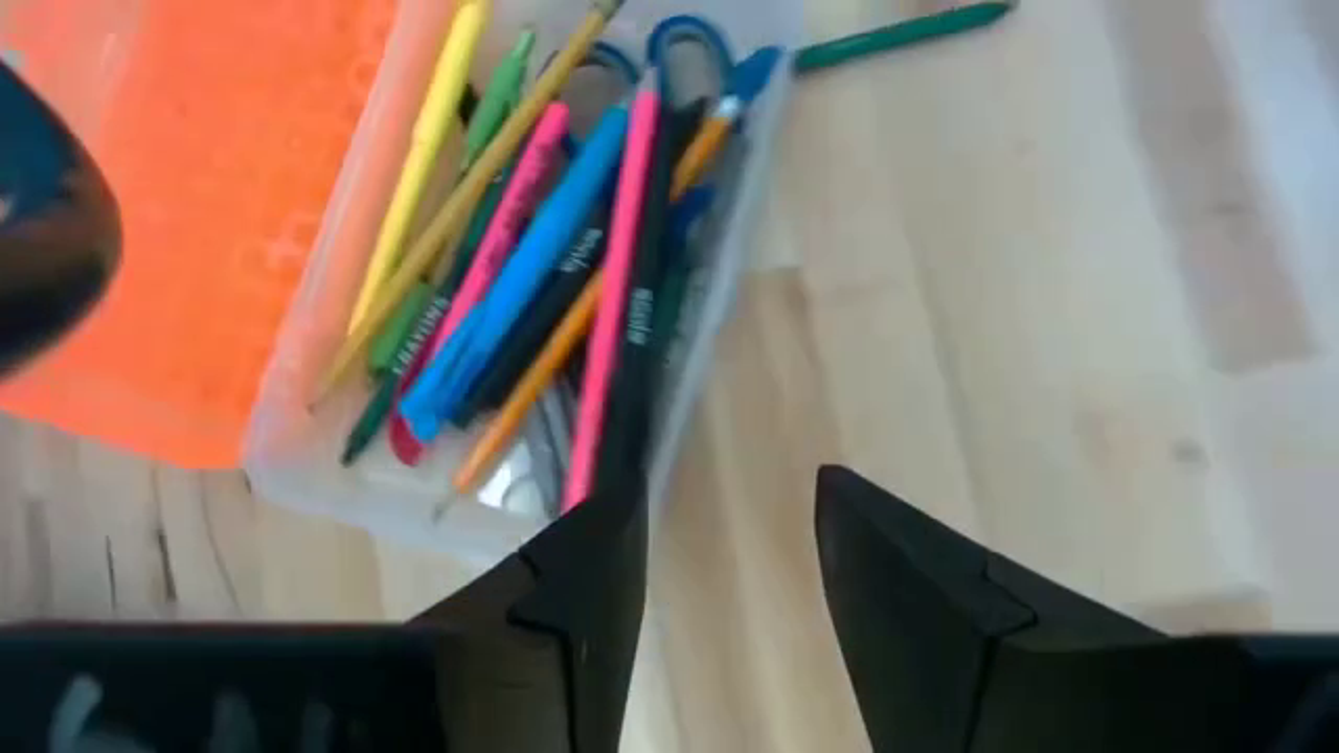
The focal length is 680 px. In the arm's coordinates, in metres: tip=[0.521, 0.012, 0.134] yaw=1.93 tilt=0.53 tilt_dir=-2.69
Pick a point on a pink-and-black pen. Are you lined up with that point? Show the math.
Pink-and-black pen: at (588, 442)
Where the gripper would land: (727, 505)
Offset right in the picture ≈ -0.048 m
Offset up in the picture ≈ 0.021 m
Picture right, in the arm's axes = (cos(yaw), sin(yaw)) = (cos(1.93), sin(1.93)) = (-0.352, 0.936)
Picture up, in the arm's axes = (-sin(yaw), cos(yaw)) = (-0.936, -0.352)
Move = offset right * picture right + offset up * picture up = -0.048 * (-0.352, 0.936) + 0.021 * (-0.936, -0.352) = (-0.003, -0.052) m
Goal = tip + move = (0.521, 0.012) + (-0.003, -0.052) = (0.518, -0.040) m
Distance to move = sqrt((-0.003)^2 + (-0.052)^2) = 0.052 m
Lined up (within 0.02 m)? 0.052 >= 0.02, so no
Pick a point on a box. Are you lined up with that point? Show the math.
Box: at (316, 448)
Where the gripper would land: (727, 505)
Offset right in the picture ≈ -0.150 m
Offset up in the picture ≈ 0.021 m
Picture right, in the arm's axes = (cos(yaw), sin(yaw)) = (cos(1.93), sin(1.93)) = (-0.352, 0.936)
Picture up, in the arm's axes = (-sin(yaw), cos(yaw)) = (-0.936, -0.352)
Move = offset right * picture right + offset up * picture up = -0.150 * (-0.352, 0.936) + 0.021 * (-0.936, -0.352) = (0.033, -0.148) m
Goal = tip + move = (0.521, 0.012) + (0.033, -0.148) = (0.554, -0.136) m
Distance to move = sqrt(0.033^2 + (-0.148)^2) = 0.152 m
Lined up (within 0.02 m)? 0.152 >= 0.02, so no
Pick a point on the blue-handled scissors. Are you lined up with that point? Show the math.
Blue-handled scissors: at (681, 44)
Where the gripper would land: (727, 505)
Offset right in the picture ≈ -0.014 m
Offset up in the picture ≈ 0.172 m
Picture right, in the arm's axes = (cos(yaw), sin(yaw)) = (cos(1.93), sin(1.93)) = (-0.352, 0.936)
Picture up, in the arm's axes = (-sin(yaw), cos(yaw)) = (-0.936, -0.352)
Move = offset right * picture right + offset up * picture up = -0.014 * (-0.352, 0.936) + 0.172 * (-0.936, -0.352) = (-0.156, -0.074) m
Goal = tip + move = (0.521, 0.012) + (-0.156, -0.074) = (0.365, -0.062) m
Distance to move = sqrt((-0.156)^2 + (-0.074)^2) = 0.173 m
Lined up (within 0.02 m)? 0.173 >= 0.02, so no
